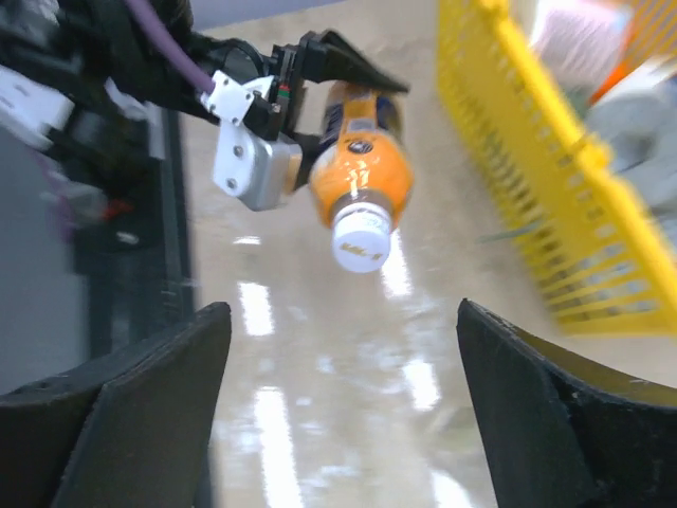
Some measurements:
To bring the yellow basket at <593, 251> to the bottle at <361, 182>, is the motion to the right or to the left in the image?
left
does moving the white cap at <361, 242> to the yellow basket at <593, 251> mean bringing it closer to the camera or farther from the camera?
farther
Please say whether the white cap at <361, 242> appears left or right of the yellow basket at <593, 251> in the photo.
left
